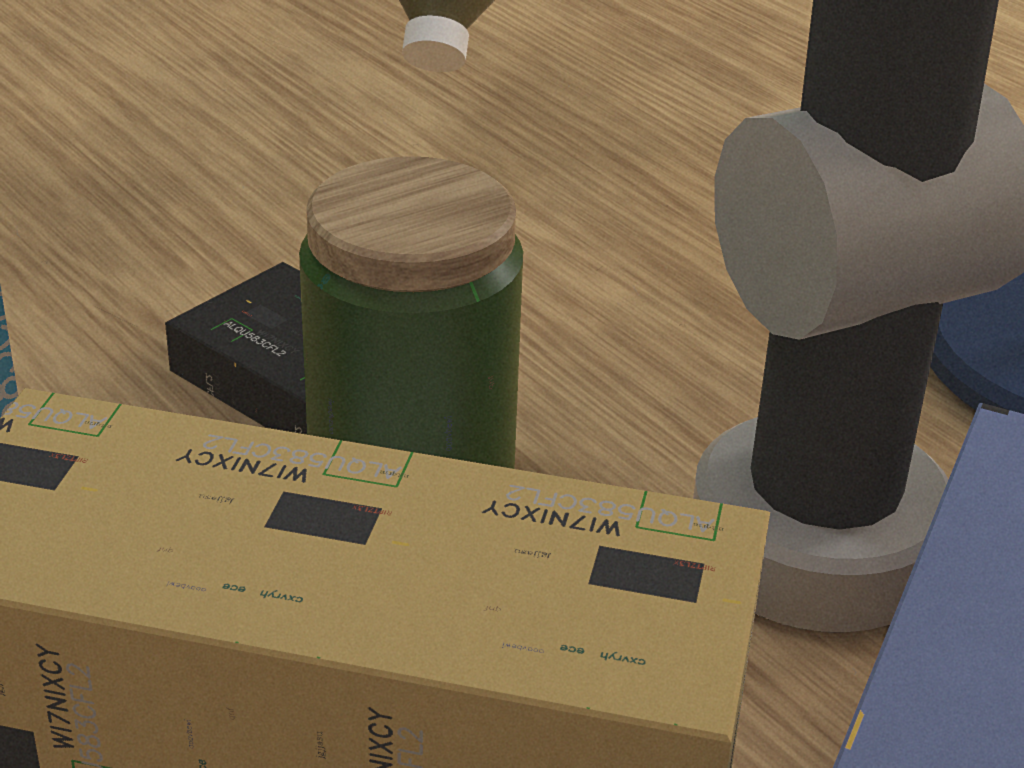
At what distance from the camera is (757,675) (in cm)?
61.1

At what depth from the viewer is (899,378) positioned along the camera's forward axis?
58.8 cm

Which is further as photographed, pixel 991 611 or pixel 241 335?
pixel 241 335

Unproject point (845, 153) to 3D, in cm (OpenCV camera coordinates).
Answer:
(10.3, -7.1, 53.9)

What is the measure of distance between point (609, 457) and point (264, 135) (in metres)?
0.323

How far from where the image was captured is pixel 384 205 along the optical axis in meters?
0.610

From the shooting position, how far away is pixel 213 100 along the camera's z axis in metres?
0.963

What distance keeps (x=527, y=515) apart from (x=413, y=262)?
27.0 centimetres

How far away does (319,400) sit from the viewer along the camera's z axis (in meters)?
0.633

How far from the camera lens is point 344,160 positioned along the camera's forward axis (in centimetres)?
91.1

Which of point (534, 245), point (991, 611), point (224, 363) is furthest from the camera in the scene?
point (534, 245)

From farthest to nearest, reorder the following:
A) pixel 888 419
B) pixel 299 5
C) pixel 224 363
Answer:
1. pixel 299 5
2. pixel 224 363
3. pixel 888 419

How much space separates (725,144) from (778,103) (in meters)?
0.417

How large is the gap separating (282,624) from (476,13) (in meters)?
0.569

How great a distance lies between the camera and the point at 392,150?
0.922 m

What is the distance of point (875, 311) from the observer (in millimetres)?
560

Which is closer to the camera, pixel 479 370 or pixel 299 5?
pixel 479 370

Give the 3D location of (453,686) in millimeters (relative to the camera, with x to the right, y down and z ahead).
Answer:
(-10, 50, 288)

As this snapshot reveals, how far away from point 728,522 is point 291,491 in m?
0.082

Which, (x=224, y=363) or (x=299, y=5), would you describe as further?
(x=299, y=5)

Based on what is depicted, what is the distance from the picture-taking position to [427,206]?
61.1cm

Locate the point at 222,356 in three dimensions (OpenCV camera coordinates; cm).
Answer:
(-11.9, -1.1, 71.7)

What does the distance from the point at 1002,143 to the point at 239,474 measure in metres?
0.320
